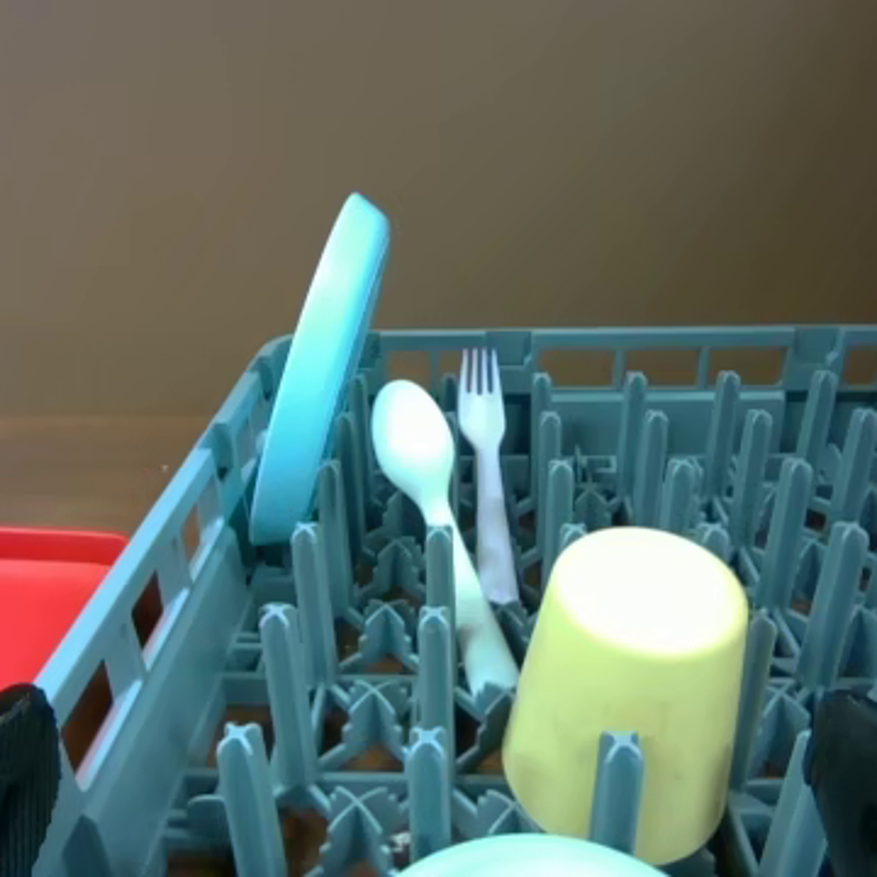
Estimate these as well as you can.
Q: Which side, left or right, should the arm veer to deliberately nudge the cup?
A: right
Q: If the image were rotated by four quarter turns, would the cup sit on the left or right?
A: right
